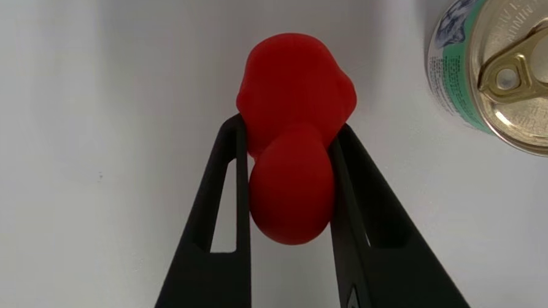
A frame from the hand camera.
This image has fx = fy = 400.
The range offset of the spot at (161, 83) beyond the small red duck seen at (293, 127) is six centimetres.
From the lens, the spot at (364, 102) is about seventeen centimetres away.
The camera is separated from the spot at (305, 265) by eighteen centimetres.
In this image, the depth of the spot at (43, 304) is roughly eighteen centimetres.
